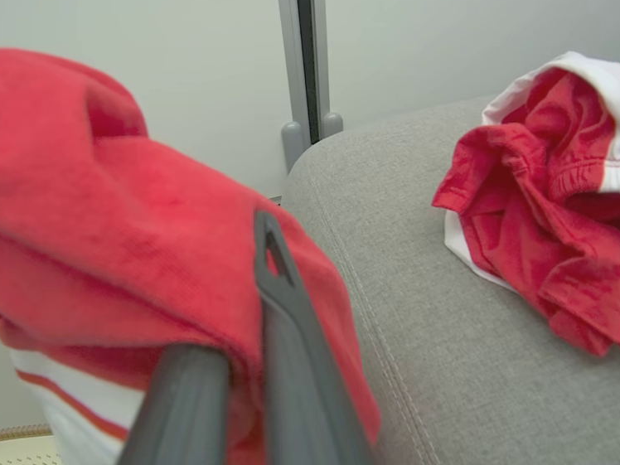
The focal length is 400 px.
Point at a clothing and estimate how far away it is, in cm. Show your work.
Location: (569, 192)
Opposite edges: (545, 316), (614, 63)
Span in pixels = √((614 - 545)² + (316 - 63)²) = 262 px
Physical span ≈ 13.7 cm
Distance from the camera = focal length · physical span / span in pixels = 400 · 13.7 / 262 = 20.9 cm
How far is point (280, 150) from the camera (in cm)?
79.1
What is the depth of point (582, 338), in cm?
19.4
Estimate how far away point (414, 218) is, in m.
0.32
